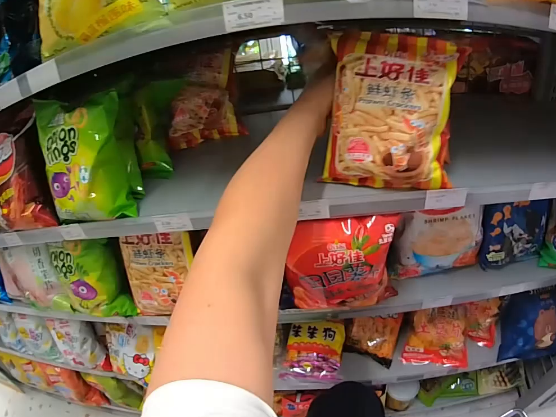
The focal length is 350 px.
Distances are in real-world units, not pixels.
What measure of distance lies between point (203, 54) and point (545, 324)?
0.845 m

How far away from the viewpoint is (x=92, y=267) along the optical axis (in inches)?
20.76

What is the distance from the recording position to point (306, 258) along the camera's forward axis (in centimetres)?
41.4

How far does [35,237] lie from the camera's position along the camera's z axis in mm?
464

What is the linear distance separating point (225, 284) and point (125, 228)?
27.4 cm

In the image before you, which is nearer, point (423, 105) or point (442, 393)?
point (423, 105)

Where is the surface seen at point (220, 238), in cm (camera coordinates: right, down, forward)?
(-4.3, 2.2, 25.7)

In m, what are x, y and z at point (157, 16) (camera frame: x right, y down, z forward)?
(-0.128, -0.190, 0.294)

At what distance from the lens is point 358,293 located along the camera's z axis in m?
0.447

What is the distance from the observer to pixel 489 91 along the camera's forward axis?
58.5cm

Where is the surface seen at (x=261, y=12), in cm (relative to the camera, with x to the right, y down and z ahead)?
(-2.0, -16.8, 26.5)

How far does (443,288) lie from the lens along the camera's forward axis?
516 mm

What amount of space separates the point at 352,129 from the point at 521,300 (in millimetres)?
538

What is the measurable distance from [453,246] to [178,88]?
0.523m

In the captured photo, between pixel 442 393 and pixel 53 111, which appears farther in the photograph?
pixel 442 393

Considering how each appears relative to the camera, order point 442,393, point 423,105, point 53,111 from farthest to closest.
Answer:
point 442,393 → point 53,111 → point 423,105

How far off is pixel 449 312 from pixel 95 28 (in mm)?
749

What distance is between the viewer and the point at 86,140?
37.4 cm

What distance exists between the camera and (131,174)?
1.552 feet

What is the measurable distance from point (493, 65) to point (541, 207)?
30.5 cm

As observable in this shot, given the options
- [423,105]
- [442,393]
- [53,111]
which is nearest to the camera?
[423,105]

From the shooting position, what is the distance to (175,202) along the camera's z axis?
465 mm
